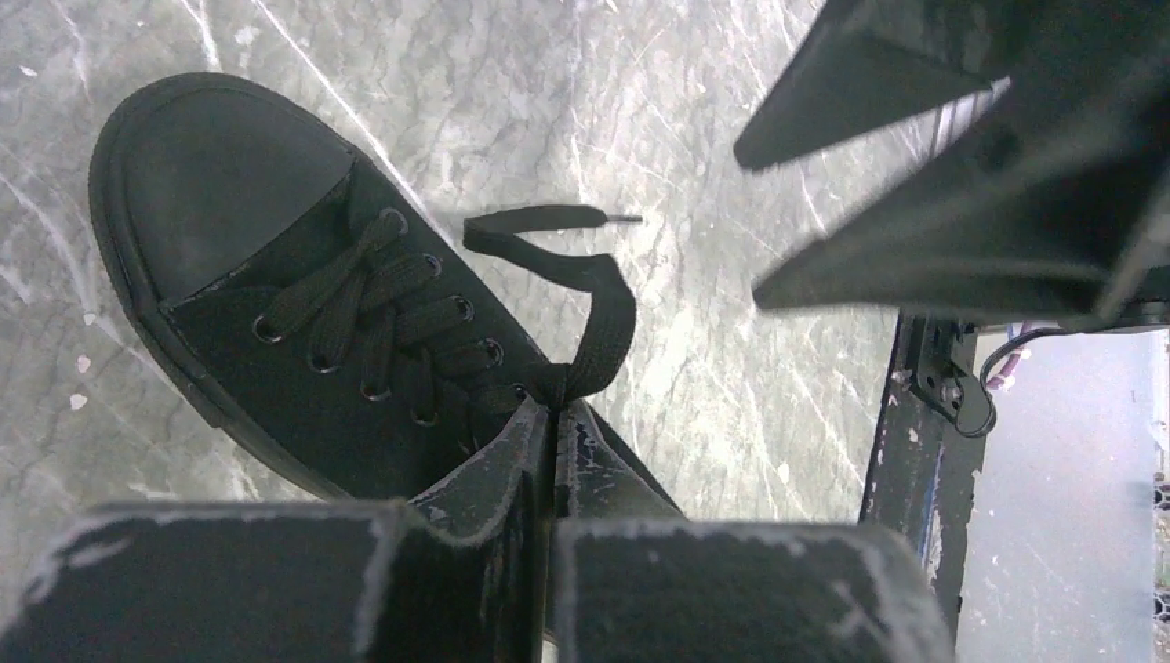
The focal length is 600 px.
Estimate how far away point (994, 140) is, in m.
0.106
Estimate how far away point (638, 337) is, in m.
0.282
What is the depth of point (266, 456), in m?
0.176
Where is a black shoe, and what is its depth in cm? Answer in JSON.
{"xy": [338, 346], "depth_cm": 16.8}
